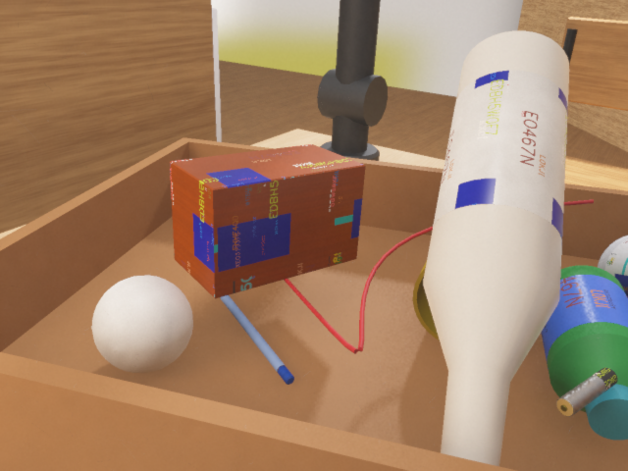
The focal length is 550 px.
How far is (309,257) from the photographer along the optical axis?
0.41 metres

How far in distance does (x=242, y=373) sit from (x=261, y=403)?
3.3 centimetres

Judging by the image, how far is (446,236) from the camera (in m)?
0.32

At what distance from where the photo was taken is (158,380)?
37.3 centimetres

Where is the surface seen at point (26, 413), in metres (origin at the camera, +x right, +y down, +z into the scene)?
(-0.144, 0.089, 0.275)

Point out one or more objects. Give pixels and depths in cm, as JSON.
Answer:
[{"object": "box", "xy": [264, 215], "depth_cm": 37.1}, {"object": "pen", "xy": [259, 340], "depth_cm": 40.5}, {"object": "bottle", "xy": [497, 230], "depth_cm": 30.0}, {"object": "battery", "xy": [586, 392], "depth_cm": 29.9}]

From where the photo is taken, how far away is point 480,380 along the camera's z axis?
0.918 feet

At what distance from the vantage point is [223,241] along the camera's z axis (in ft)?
1.18

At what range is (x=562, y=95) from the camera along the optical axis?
0.36 meters

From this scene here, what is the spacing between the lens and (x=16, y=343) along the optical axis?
40.1 centimetres

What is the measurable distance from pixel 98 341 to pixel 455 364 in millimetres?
221

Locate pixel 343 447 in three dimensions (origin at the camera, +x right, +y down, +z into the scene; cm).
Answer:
(1.3, 9.1, 23.4)

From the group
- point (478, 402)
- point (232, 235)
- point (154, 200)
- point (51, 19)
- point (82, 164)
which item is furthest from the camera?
point (82, 164)

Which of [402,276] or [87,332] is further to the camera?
[402,276]

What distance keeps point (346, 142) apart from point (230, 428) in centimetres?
54.6

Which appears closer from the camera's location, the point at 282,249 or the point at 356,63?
the point at 282,249

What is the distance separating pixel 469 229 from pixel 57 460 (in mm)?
252

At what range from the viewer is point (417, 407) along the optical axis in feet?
1.18
